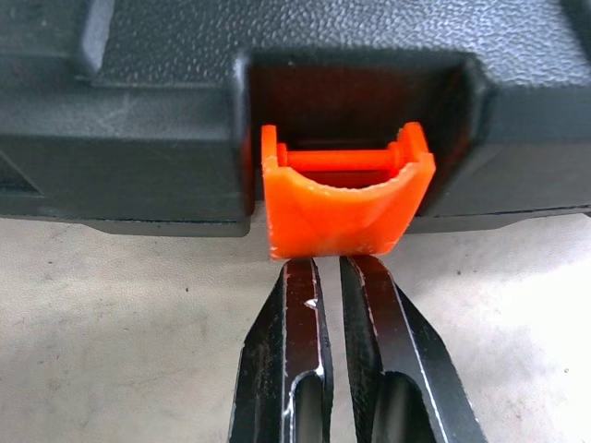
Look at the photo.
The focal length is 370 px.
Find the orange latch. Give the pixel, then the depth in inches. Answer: 346,209, 2.5 inches
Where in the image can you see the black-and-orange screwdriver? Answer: no black-and-orange screwdriver in view
